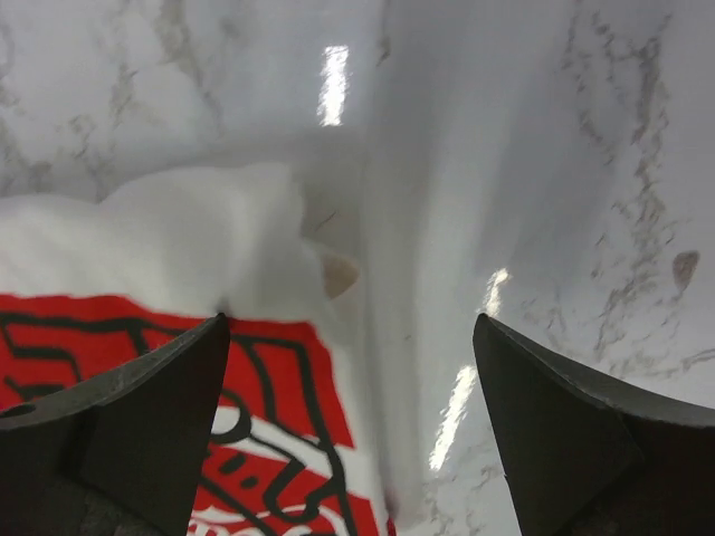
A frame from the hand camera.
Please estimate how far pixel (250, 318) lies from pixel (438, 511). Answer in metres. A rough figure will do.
0.18 metres
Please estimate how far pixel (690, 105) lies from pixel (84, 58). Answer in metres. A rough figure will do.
0.20 metres
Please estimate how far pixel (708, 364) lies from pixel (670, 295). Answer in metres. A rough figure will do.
0.04 metres
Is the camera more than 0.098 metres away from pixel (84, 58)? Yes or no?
Yes
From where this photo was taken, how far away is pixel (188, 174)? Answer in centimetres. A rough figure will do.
15 centimetres
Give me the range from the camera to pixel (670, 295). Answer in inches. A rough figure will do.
6 inches
